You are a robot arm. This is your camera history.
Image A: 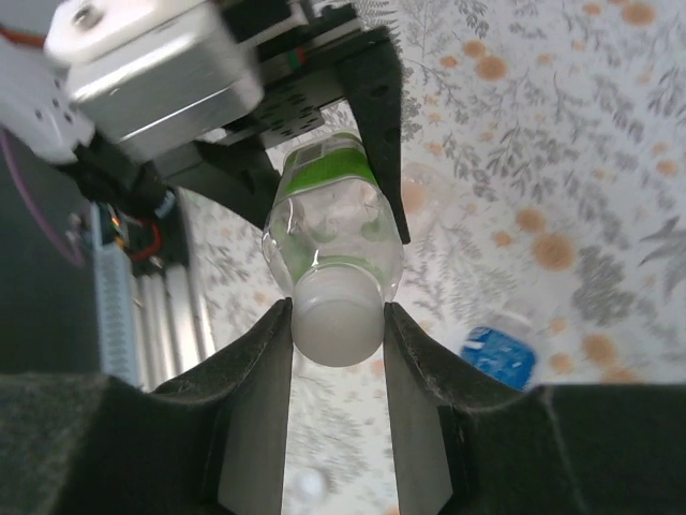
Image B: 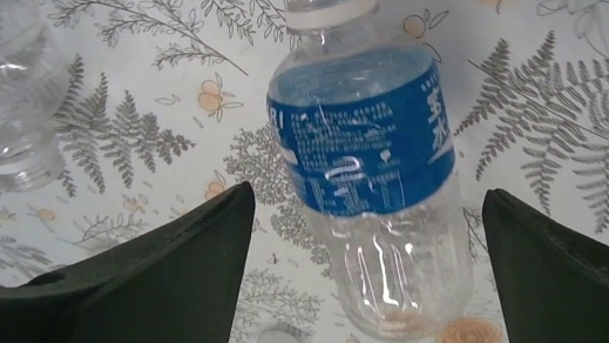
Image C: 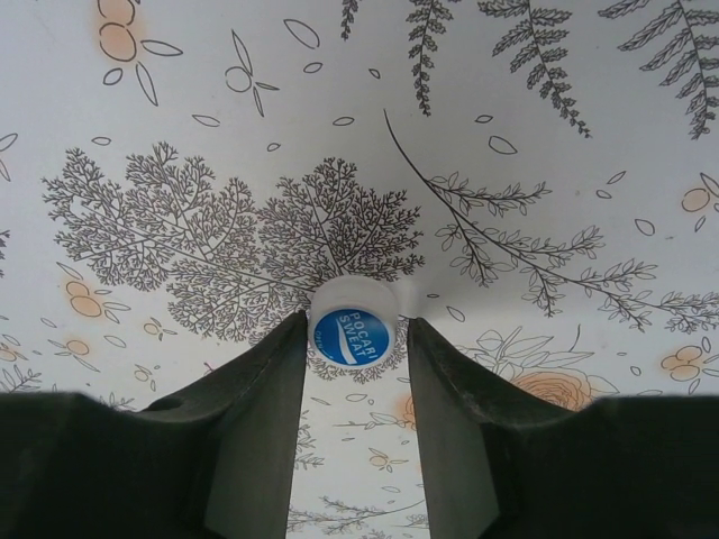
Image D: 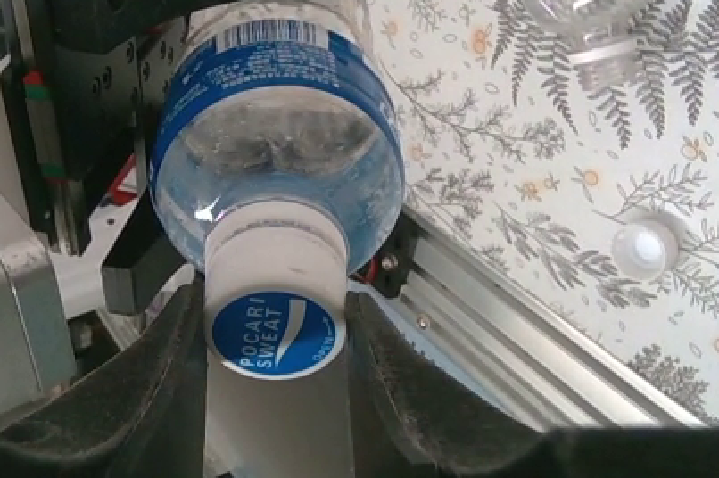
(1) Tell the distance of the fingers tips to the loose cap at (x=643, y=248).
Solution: 0.286 meters.
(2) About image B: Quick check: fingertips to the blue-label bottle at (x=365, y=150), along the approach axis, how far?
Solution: 0.011 meters.
